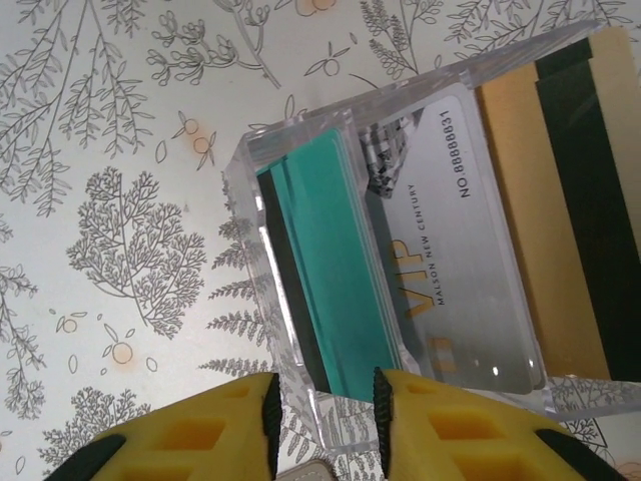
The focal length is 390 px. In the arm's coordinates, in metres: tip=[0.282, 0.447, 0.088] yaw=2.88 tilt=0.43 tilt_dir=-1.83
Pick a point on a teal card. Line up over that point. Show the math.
Teal card: at (336, 272)
Where the gripper would land: (326, 342)
Offset right in the image ≈ 0.003 m
Offset up in the image ≈ 0.026 m
Image right, in the arm's axes = (cos(yaw), sin(yaw)) = (cos(2.88), sin(2.88)) = (-0.966, 0.259)
Image up, in the arm's axes = (-sin(yaw), cos(yaw)) = (-0.259, -0.966)
Move = offset right * image right + offset up * image up = 0.003 * (-0.966, 0.259) + 0.026 * (-0.259, -0.966) = (-0.010, -0.024) m
Goal = tip + move = (0.282, 0.447) + (-0.010, -0.024) = (0.272, 0.423) m
Distance to move = sqrt((-0.010)^2 + (-0.024)^2) = 0.026 m
Lined up before the move (within 0.02 m)? 0.026 >= 0.02, so no
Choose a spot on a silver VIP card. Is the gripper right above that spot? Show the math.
Silver VIP card: at (451, 252)
Where the gripper would land: (326, 342)
Offset right in the image ≈ 0.037 m
Offset up in the image ≈ 0.032 m
Image right, in the arm's axes = (cos(yaw), sin(yaw)) = (cos(2.88), sin(2.88)) = (-0.966, 0.259)
Image up, in the arm's axes = (-sin(yaw), cos(yaw)) = (-0.259, -0.966)
Move = offset right * image right + offset up * image up = 0.037 * (-0.966, 0.259) + 0.032 * (-0.259, -0.966) = (-0.044, -0.021) m
Goal = tip + move = (0.282, 0.447) + (-0.044, -0.021) = (0.238, 0.426) m
Distance to move = sqrt((-0.044)^2 + (-0.021)^2) = 0.049 m
Lined up (within 0.02 m)? 0.049 >= 0.02, so no
